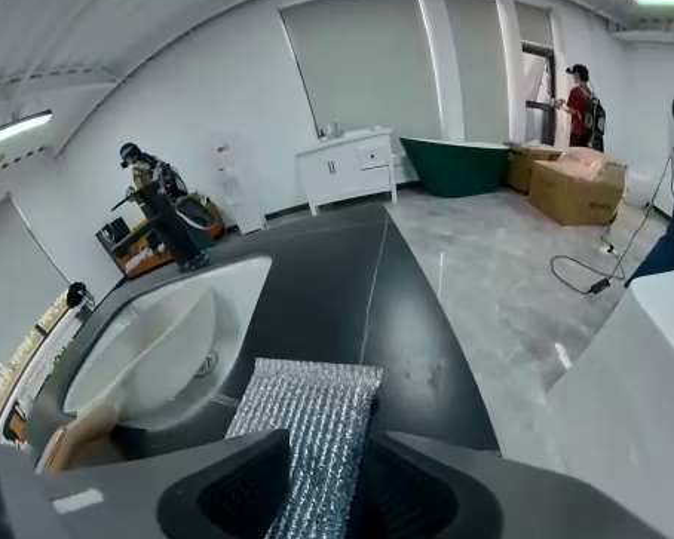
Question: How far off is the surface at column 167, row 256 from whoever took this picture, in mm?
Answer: 2753

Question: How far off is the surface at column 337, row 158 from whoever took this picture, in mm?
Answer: 2376

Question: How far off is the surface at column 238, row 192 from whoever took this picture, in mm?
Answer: 2744

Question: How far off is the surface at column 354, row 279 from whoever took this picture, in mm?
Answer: 248

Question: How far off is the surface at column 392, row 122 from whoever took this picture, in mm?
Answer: 2696

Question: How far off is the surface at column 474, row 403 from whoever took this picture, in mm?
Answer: 114

